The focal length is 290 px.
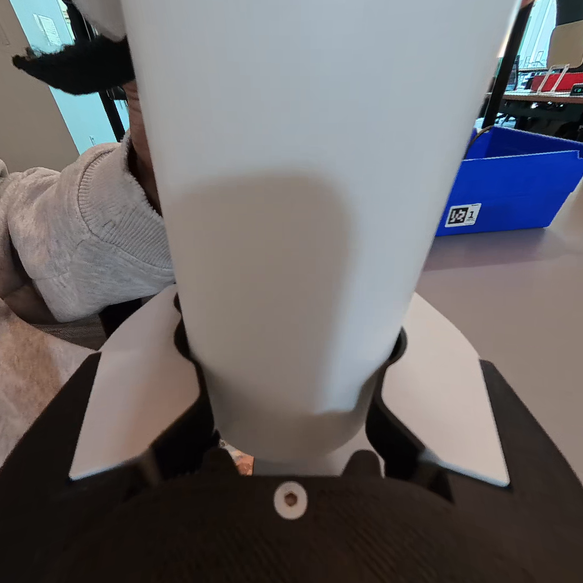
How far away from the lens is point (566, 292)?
0.964ft

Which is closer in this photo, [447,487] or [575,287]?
[447,487]

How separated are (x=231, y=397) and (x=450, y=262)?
350 millimetres

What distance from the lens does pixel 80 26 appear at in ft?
1.90

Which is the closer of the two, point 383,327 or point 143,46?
point 143,46

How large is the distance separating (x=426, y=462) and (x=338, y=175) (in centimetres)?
6.2

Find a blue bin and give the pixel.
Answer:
(515, 185)

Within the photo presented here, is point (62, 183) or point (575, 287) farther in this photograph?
point (575, 287)

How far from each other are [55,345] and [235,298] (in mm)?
244

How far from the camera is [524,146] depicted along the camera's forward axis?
1.473ft

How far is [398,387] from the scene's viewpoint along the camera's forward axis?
0.250 ft

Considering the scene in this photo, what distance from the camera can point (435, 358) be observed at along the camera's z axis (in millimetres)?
86

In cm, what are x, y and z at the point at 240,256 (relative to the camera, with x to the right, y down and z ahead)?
(-1.1, -0.7, 6.1)

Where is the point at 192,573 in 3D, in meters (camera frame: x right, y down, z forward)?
(-0.015, 0.041, 0.041)

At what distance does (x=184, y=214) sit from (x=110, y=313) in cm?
28.3

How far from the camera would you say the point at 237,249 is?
6.1cm

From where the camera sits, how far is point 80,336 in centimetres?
28.6

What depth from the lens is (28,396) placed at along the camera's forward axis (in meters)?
0.20

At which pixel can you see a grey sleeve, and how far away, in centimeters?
(70, 223), 19.8 centimeters

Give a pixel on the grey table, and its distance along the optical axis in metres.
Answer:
(545, 328), 0.256 metres
